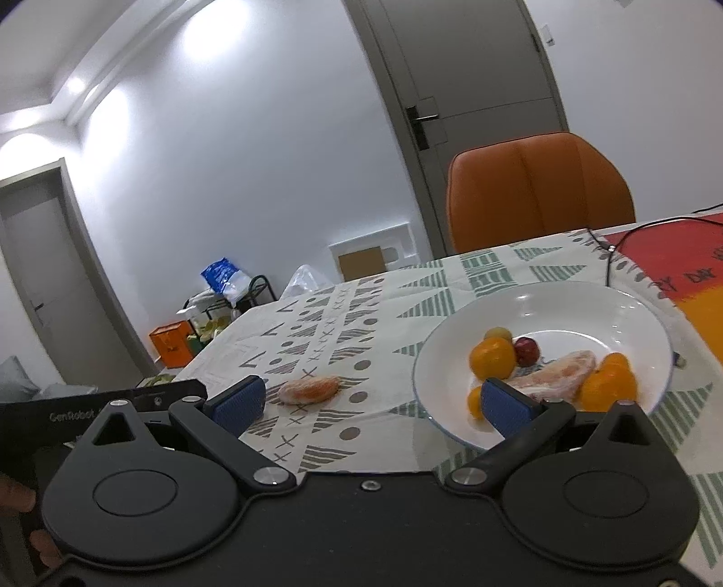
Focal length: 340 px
**Is the surface at 203,129 further back in the scene than the surface at 538,168?**
yes

**Which of the surface at 472,163 and the surface at 328,431 is at the greater distance from the camera?**
surface at 472,163

**Tell me by how much the surface at 602,240 is farther from the camera than the surface at 374,430. Measure in meters.**
0.136

**Need depth of the surface at 599,100 from the camera. Measure in meters.**
0.923

**If you stretched a string from the surface at 538,168 straight to the surface at 374,430, how long would it be in meters?**
0.721

